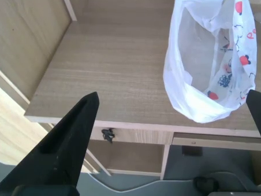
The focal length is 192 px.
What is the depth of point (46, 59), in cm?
48.7
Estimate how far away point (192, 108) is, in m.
0.340
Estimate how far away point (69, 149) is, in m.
0.086
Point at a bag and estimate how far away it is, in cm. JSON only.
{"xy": [212, 62], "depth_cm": 49.0}
